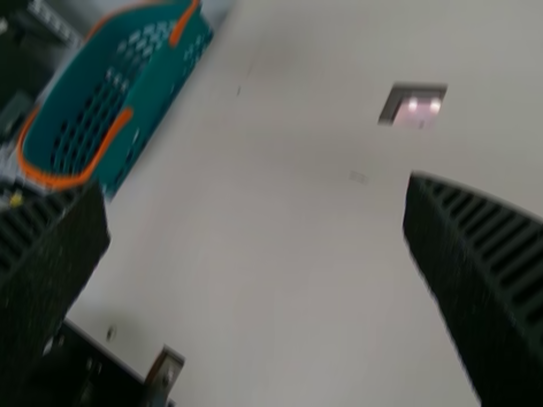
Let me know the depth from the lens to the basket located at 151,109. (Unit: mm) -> 690 millimeters
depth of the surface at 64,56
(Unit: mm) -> 1271 millimeters
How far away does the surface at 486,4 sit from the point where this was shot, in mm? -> 485 millimeters
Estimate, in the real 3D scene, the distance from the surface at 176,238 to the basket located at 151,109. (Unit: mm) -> 233 millimeters
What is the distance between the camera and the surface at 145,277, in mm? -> 563 millimeters
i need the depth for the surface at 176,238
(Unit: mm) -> 567 millimeters
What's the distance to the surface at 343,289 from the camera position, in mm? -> 420 millimeters
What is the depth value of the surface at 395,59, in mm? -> 517 millimeters
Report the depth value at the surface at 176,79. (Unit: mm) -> 716 millimeters
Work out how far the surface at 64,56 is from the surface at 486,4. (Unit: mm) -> 1151 millimeters
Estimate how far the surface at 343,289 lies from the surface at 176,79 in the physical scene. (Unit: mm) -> 459 millimeters
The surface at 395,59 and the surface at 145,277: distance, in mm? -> 398 millimeters
